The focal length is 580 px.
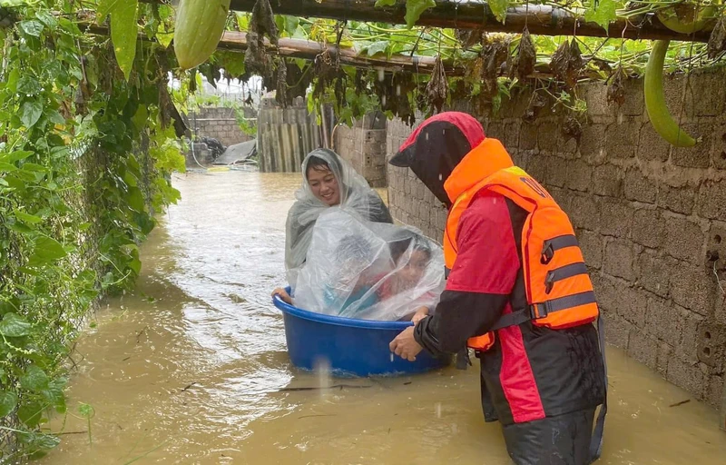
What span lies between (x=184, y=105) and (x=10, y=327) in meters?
5.63

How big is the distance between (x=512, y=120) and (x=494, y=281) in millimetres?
3087

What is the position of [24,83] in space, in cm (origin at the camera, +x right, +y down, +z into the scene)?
(-155, -68, 266)

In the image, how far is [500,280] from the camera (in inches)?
85.5

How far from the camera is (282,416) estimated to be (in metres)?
3.00

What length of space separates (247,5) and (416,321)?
5.35 ft

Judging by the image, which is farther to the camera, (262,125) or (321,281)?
(262,125)

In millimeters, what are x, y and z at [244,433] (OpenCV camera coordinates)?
(-575, 975, 2818)

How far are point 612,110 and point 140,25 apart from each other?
2.88m

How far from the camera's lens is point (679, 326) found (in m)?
3.06

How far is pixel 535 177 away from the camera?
454cm

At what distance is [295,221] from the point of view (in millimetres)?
3965

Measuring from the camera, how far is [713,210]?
283 cm

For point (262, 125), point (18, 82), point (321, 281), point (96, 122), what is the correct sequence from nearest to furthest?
point (18, 82) → point (321, 281) → point (96, 122) → point (262, 125)

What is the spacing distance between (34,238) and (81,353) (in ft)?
5.99

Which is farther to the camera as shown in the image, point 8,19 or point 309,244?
point 309,244

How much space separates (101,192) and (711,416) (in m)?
4.23

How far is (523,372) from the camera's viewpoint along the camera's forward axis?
2.25 metres

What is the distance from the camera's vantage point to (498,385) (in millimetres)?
2338

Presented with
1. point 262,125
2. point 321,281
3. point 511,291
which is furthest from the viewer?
point 262,125

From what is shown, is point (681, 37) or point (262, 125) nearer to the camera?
point (681, 37)

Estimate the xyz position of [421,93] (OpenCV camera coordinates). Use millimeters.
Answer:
(430, -1017, 4270)

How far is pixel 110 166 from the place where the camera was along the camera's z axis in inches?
180
